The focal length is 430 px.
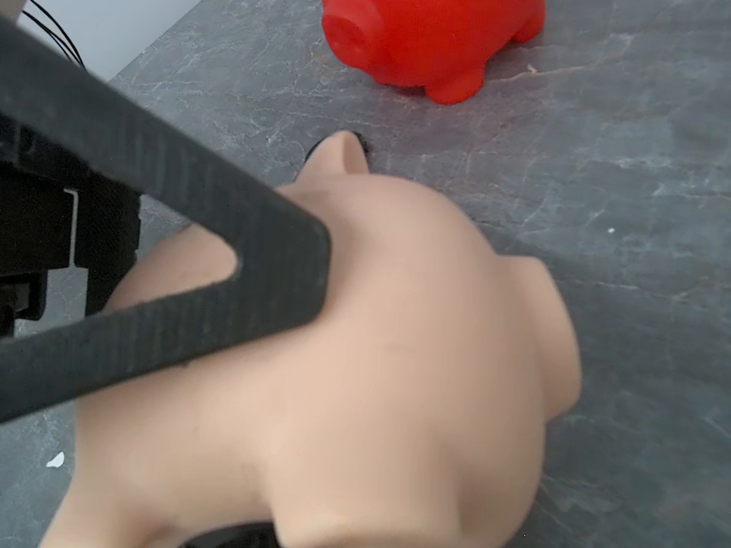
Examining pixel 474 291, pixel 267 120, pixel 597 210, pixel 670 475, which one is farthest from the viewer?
pixel 267 120

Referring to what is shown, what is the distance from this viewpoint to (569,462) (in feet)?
0.459

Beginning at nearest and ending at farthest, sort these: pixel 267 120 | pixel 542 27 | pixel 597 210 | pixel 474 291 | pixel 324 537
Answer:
1. pixel 324 537
2. pixel 474 291
3. pixel 597 210
4. pixel 542 27
5. pixel 267 120

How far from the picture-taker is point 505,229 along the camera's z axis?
0.196 metres

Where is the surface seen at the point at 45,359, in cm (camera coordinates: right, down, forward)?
(-4.3, 1.1, 4.9)

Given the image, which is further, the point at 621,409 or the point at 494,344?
the point at 621,409

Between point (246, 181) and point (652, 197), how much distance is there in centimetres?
17.7

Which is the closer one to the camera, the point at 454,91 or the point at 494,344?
the point at 494,344

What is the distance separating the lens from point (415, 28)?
209mm

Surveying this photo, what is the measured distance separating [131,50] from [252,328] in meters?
0.577

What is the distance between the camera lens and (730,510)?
5.04 inches

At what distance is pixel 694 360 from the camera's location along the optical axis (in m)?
0.151

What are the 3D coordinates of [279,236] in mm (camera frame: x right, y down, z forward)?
(-13, -5, 63)

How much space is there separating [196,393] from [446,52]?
7.97 inches

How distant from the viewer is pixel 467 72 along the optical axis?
9.42 inches

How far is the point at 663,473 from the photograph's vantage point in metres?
0.135

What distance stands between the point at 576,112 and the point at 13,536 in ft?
1.033

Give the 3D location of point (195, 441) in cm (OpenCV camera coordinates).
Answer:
(-2.8, 2.6, 6.4)

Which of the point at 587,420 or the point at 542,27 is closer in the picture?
the point at 587,420

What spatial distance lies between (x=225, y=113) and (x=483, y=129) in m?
0.192

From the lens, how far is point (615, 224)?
185mm

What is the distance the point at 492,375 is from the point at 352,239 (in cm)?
3.2

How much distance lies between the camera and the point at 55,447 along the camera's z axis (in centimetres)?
17.9
